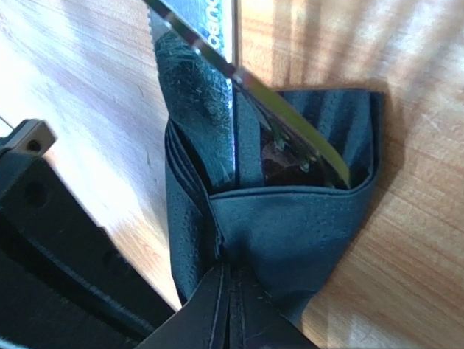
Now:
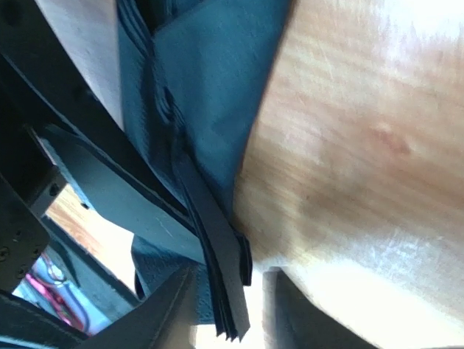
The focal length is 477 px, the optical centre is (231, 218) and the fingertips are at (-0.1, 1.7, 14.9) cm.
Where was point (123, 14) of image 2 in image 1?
[173, 162]
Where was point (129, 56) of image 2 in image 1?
[179, 201]
